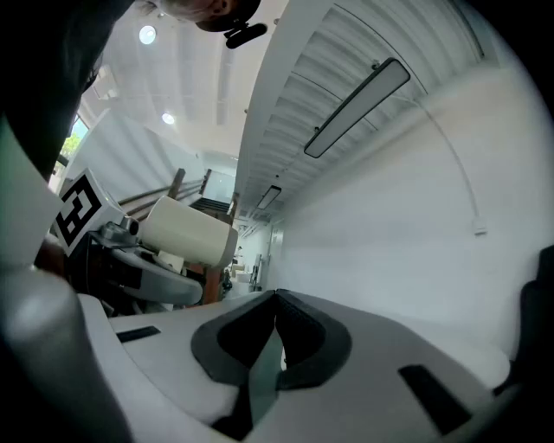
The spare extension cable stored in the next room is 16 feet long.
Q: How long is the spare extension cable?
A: 16 feet
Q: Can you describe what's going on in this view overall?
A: It's a wide, fisheye view of a white-walled indoor space with a corrugated ceiling and long hanging lights. A dark gripper is at the bottom, and a cream-coloured cylinder and a black-and-white square marker are on the left. Part of a person's head is visible at the top.
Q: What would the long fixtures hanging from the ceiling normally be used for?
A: Lighting the room.
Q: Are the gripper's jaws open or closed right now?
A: They look nearly closed.
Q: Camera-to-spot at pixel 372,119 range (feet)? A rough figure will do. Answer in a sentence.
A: The distance from the camera to the spot at pixel 372,119 is 4 ft.
